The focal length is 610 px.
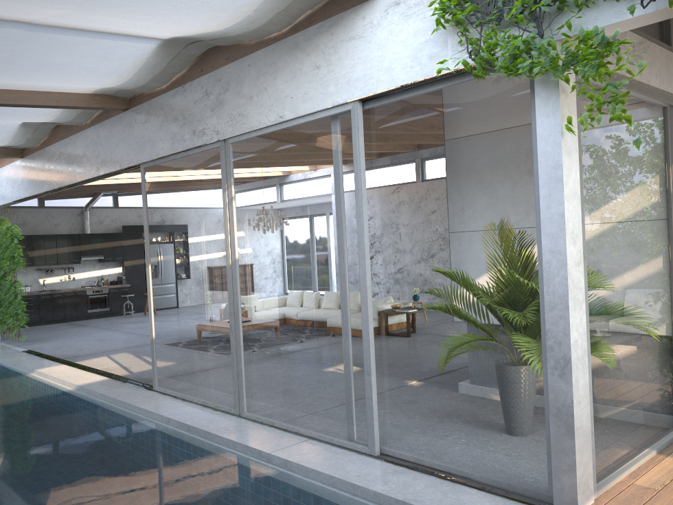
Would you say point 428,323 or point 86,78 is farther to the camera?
point 86,78

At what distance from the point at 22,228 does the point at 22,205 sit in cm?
61

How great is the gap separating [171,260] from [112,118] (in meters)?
2.27

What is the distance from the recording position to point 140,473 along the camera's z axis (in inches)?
186

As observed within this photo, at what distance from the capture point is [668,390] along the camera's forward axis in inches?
185

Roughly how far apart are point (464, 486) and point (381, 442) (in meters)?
0.87

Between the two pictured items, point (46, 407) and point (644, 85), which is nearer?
point (644, 85)

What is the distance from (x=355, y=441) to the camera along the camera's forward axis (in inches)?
190

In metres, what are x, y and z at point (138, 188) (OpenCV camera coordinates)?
(-5.52, -1.78, 16.93)

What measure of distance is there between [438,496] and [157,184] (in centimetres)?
476

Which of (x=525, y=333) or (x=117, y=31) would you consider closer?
(x=525, y=333)

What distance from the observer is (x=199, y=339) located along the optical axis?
21.3ft

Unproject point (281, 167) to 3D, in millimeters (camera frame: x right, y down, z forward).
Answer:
(-486, -742, 5353)

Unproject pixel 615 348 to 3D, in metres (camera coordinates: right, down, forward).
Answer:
(1.85, 0.63, 4.04)

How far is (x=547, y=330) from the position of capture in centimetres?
359

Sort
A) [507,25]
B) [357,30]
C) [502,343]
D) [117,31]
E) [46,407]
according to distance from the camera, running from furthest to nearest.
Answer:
[46,407], [117,31], [357,30], [502,343], [507,25]

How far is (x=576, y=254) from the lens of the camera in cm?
357

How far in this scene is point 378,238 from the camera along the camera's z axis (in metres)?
4.67

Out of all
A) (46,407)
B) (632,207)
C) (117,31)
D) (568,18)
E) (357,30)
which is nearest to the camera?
(568,18)

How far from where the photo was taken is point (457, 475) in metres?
4.21

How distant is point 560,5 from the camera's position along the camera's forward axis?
3426 millimetres

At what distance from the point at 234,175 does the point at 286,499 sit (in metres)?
3.07

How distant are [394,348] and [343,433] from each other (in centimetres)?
90
